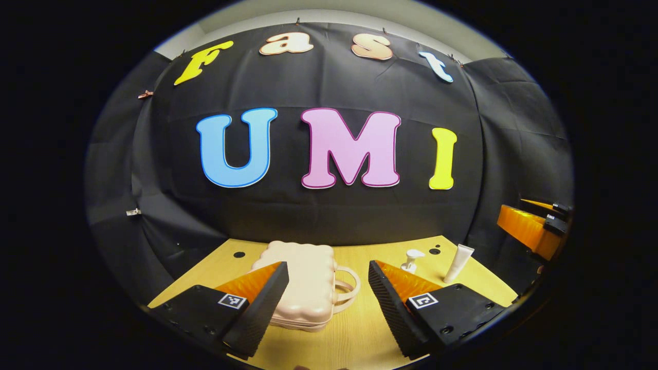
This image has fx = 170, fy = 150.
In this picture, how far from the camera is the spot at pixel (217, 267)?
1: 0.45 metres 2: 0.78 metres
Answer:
1
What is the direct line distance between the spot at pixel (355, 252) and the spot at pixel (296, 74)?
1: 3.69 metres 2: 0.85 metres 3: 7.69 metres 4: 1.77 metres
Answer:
2
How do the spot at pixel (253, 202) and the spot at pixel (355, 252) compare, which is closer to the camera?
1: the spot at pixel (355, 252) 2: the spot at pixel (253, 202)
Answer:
2
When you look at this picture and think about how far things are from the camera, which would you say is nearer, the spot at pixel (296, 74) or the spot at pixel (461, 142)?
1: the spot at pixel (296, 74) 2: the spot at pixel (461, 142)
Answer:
1
